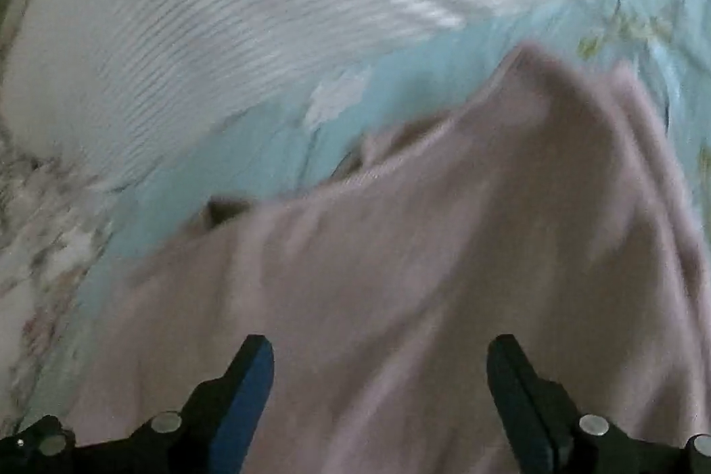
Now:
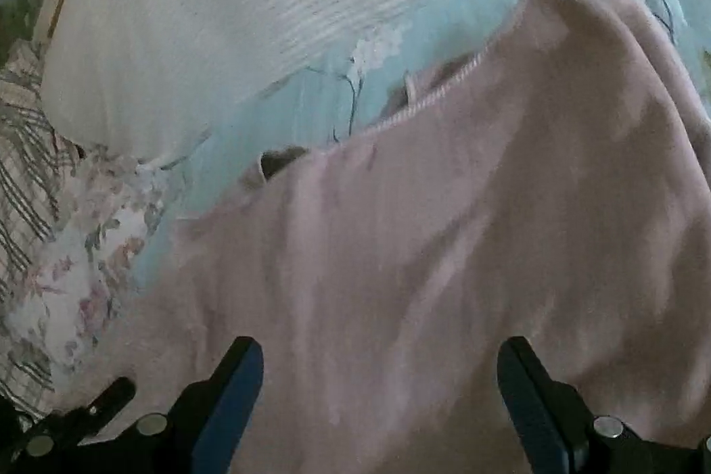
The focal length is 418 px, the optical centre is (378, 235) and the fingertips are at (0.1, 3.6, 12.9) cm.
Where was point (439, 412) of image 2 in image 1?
out of view
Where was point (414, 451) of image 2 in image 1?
out of view
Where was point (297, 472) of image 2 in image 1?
out of view
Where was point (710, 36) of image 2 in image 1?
[709, 126]
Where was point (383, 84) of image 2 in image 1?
[339, 138]
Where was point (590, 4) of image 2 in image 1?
[577, 78]
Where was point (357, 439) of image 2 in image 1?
out of view
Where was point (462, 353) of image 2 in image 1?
[401, 470]
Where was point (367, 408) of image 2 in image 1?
out of view
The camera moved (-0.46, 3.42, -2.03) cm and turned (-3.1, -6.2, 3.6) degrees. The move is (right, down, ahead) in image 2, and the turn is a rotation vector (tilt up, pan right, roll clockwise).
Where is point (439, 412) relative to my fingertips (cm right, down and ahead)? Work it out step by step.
In image 1: out of view, so can't triangulate
Estimated depth ≈ 17.4 cm
Right of the camera ≈ 2.7 cm
Down from the camera ≈ 7.9 cm
Offset = (right, down, depth) - fingertips = (2.7, 7.9, 17.4) - (0.1, 3.6, 12.9) = (2.6, 4.3, 4.5) cm
Between the fingers? no
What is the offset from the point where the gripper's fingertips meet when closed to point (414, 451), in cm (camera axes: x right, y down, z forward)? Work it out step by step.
In image 1: out of view, so can't triangulate
Estimated depth ≈ 17.3 cm
Right of the camera ≈ 1.6 cm
Down from the camera ≈ 9.9 cm
Offset = (right, down, depth) - fingertips = (1.6, 9.9, 17.3) - (0.1, 3.6, 12.9) = (1.5, 6.3, 4.4) cm
Between the fingers? no
